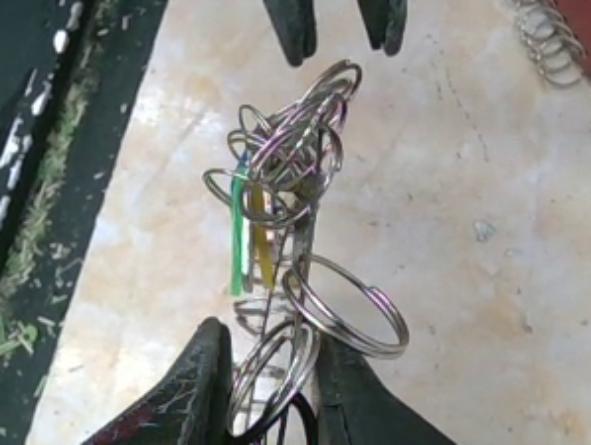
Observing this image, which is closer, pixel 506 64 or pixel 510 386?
pixel 510 386

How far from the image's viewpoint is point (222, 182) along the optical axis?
1.115 ft

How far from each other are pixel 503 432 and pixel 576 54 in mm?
170

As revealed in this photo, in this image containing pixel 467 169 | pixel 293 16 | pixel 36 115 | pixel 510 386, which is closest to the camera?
pixel 293 16

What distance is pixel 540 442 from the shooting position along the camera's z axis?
292 millimetres

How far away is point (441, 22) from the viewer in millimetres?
361

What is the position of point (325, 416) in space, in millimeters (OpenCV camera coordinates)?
(4, 26, 105)

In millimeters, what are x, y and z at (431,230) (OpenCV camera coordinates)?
(57, 3, 326)

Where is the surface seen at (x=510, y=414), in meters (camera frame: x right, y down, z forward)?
(0.083, 0.074, 0.297)

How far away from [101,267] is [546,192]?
192 mm

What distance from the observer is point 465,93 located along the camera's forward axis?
347 mm

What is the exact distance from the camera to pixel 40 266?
351 mm

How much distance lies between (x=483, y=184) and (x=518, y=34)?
0.077 metres

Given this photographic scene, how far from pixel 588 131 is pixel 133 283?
0.206m

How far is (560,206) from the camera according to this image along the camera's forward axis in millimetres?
325

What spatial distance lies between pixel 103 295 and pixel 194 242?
44mm

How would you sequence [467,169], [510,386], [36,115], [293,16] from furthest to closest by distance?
[36,115] → [467,169] → [510,386] → [293,16]

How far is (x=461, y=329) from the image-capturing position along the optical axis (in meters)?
0.310

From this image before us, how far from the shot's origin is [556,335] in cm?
30.6

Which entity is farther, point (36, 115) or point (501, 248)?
point (36, 115)

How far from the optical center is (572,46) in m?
0.347

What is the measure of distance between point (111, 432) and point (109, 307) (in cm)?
23.9
